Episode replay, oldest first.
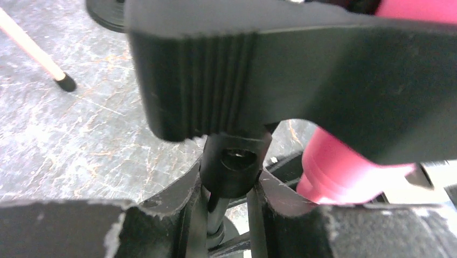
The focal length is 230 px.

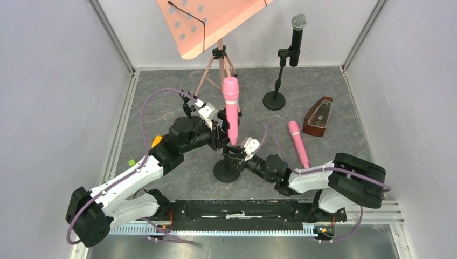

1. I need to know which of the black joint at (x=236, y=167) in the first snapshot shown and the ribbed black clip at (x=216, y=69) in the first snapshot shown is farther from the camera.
the black joint
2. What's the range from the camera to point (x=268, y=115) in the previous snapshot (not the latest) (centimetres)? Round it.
Maybe 6 cm.
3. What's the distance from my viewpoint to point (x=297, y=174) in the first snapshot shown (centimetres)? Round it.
17 cm.
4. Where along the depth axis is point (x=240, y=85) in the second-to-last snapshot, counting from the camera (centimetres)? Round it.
About 6 cm from the camera.
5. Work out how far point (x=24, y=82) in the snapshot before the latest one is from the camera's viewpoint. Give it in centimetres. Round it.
It's 31 cm away.
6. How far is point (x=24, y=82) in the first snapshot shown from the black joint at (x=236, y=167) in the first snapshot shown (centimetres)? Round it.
They're about 37 cm apart.
